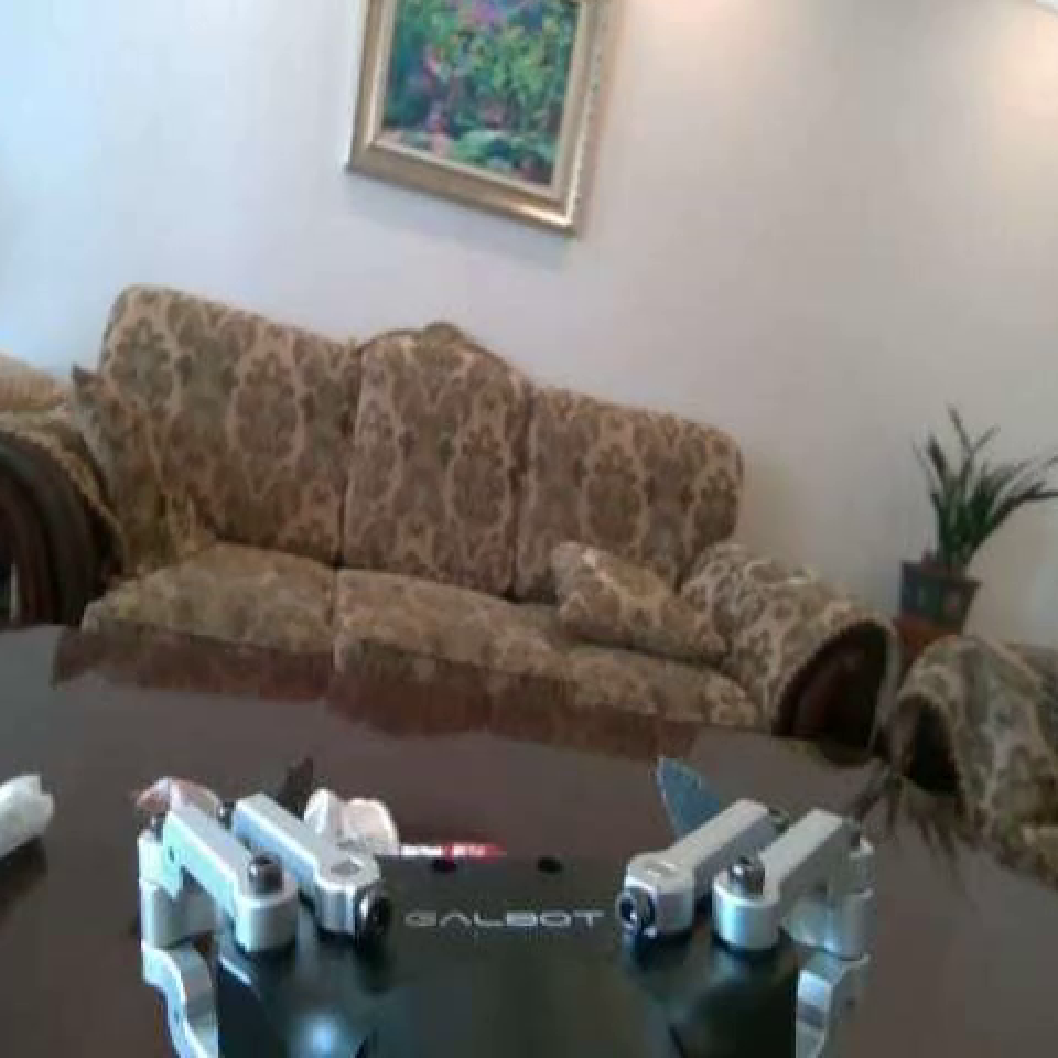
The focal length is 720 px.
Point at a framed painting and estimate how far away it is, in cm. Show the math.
Pixel: (477, 89)
Endpoints: (360, 88), (592, 117)
Size in the image = sqrt((592 - 360)**2 + (117 - 88)**2) = 234 px
Actual size ~ 76.8 cm
Depth = focal length * actual size / size in the image = 720 * 76.8 / 234 = 236.3 cm
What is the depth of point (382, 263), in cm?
237.0
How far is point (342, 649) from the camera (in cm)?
154.5
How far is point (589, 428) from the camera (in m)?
2.245
